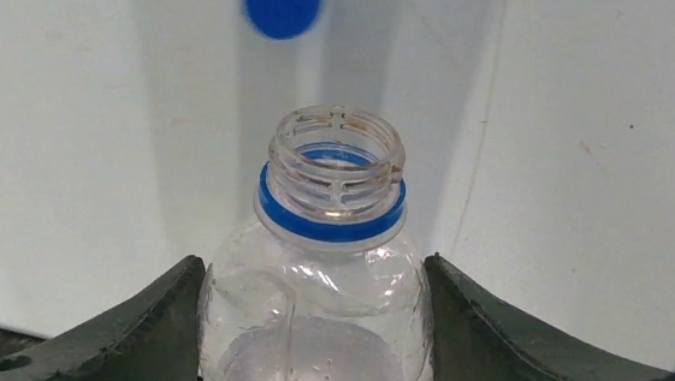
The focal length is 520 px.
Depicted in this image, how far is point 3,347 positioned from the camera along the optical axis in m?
0.332

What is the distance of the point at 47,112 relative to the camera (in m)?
0.253

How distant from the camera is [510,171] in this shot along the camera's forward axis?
0.219 meters

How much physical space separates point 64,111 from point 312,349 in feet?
0.655

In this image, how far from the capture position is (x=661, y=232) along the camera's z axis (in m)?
0.217

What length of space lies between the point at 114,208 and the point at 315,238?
0.630 ft

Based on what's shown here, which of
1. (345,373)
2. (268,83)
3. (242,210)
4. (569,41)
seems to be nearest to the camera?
(345,373)

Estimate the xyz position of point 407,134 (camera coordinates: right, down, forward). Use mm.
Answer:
(29, -24, 221)

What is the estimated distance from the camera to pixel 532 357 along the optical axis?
0.078 meters

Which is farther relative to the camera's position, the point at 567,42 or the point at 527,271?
the point at 527,271

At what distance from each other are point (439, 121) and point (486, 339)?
139mm

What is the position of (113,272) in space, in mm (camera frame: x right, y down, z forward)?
(-127, 46, 287)

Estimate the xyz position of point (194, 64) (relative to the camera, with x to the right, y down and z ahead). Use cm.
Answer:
(-6.3, -5.6, 22.8)

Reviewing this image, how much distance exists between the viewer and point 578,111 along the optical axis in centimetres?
20.4

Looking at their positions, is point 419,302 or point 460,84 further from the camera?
point 460,84

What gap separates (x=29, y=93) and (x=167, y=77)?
7.8 cm

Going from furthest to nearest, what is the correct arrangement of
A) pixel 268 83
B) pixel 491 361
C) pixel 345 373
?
pixel 268 83 → pixel 345 373 → pixel 491 361

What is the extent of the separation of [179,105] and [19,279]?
0.168m

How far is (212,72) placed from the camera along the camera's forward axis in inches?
8.96

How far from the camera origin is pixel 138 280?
0.285m

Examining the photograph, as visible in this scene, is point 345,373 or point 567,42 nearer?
point 345,373

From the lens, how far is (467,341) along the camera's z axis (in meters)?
0.102

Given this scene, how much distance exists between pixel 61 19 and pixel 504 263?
0.753 ft
